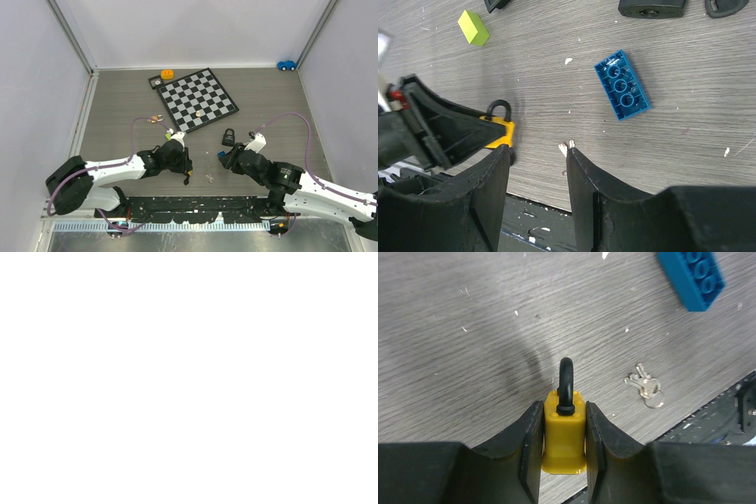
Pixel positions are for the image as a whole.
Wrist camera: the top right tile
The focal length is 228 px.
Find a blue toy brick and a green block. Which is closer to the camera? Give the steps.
Blue toy brick: pixel (622, 84), depth ≈ 23.4 cm
Green block: pixel (472, 27), depth ≈ 34.1 cm
Comparison: 23.4 < 34.1
Answer: blue toy brick
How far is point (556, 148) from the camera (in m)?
0.296
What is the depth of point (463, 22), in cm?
35.2
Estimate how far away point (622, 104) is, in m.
0.223
